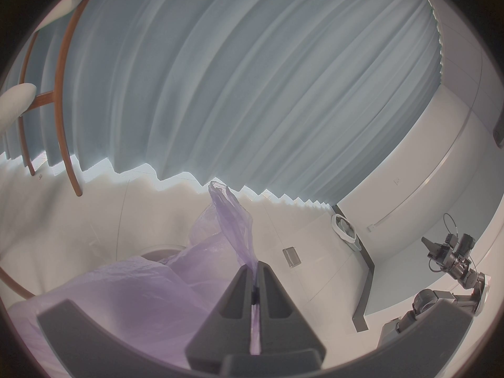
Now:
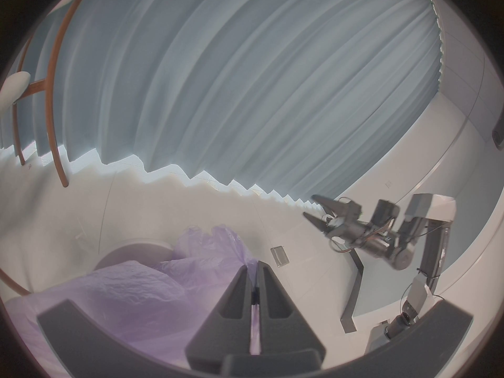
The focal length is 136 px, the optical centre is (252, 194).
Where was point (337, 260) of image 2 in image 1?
[348, 259]
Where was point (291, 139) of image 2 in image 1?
[299, 142]
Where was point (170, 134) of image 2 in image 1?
[182, 142]
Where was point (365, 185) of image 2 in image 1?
[373, 183]
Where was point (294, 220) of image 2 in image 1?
[304, 221]
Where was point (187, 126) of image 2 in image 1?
[198, 134]
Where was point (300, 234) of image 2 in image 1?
[310, 234]
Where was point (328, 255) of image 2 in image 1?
[339, 255]
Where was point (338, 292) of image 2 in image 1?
[350, 291]
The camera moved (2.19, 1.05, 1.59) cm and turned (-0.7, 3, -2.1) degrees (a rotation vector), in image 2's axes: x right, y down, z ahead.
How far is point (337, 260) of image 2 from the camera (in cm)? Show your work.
Match in image 1: (348, 259)
Lens distortion: too large to triangulate
Estimated depth ≈ 117.2 cm
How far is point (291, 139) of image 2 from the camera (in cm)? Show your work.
Match in image 1: (299, 142)
Lens distortion: small
With the camera's turn undone = (299, 142) rotated by (0.7, -3, 2.1) degrees = (293, 143)
Disparity in y = 143 - 139 = 4 px, too small to triangulate
Estimated depth ≈ 69.8 cm
